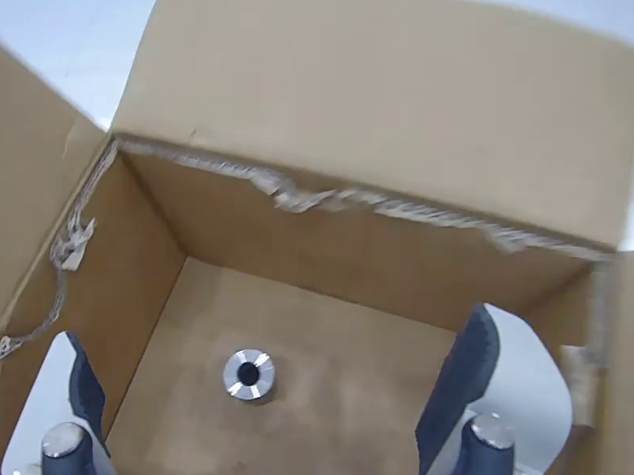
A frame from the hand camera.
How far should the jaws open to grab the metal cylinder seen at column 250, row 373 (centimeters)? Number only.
3.9
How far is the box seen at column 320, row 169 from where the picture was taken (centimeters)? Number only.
22.3
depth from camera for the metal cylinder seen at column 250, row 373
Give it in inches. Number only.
12.0
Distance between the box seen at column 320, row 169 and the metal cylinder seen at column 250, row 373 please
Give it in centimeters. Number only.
16.7
